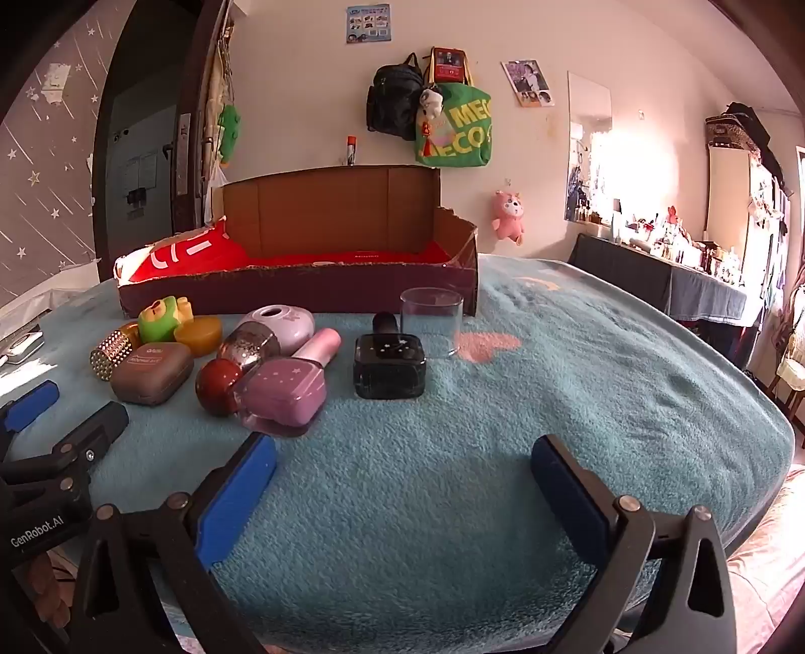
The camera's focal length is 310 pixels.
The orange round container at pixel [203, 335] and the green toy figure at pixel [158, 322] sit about 4.6 cm from each other.
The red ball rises 2.0 cm from the tabletop.
